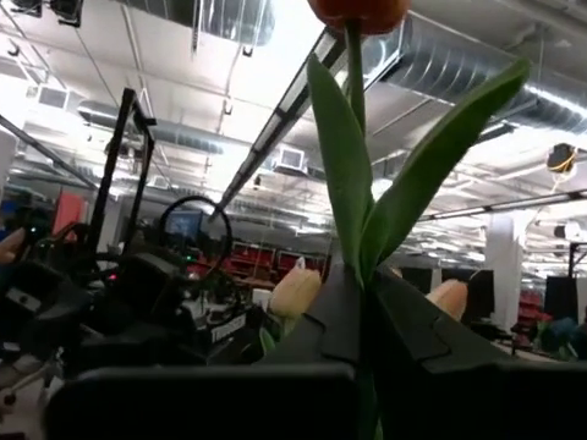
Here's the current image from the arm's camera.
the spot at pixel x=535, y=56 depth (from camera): 2.8 meters
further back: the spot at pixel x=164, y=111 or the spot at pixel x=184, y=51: The spot at pixel x=164, y=111
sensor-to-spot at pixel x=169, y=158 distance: 5.3 meters
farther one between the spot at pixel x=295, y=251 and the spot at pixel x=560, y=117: The spot at pixel x=295, y=251
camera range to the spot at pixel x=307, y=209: 5.6 meters
